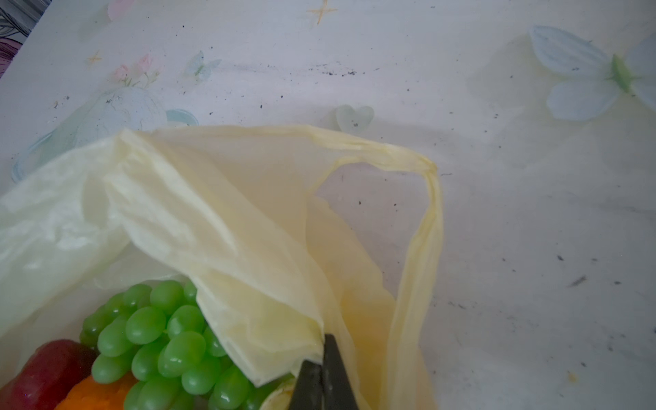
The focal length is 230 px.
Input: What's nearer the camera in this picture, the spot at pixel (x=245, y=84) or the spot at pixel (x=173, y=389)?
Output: the spot at pixel (x=173, y=389)
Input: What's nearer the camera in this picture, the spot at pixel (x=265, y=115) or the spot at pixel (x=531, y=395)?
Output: the spot at pixel (x=531, y=395)
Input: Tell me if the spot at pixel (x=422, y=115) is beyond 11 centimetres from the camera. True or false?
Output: true
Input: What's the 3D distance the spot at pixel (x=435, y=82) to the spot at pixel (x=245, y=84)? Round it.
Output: 18 centimetres
